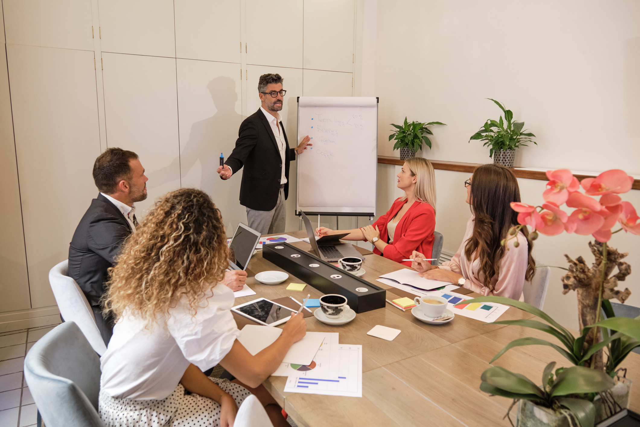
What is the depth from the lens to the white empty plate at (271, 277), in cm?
190.3
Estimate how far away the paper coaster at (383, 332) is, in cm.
138.4
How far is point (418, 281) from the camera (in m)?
1.89
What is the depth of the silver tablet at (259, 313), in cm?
153.9
